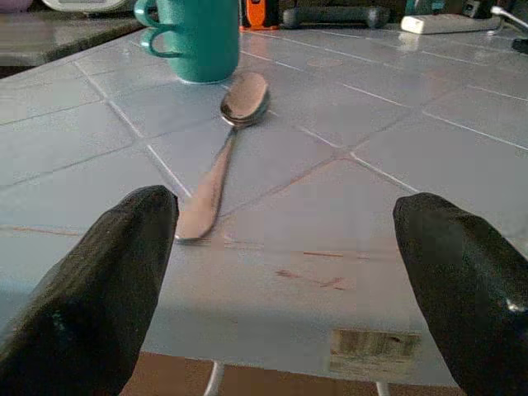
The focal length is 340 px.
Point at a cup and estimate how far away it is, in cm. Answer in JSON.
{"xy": [199, 29], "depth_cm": 32.5}
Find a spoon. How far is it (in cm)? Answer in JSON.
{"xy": [246, 102], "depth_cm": 28.1}
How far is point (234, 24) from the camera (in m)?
0.335
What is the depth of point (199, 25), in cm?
32.2
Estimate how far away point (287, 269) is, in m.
0.137
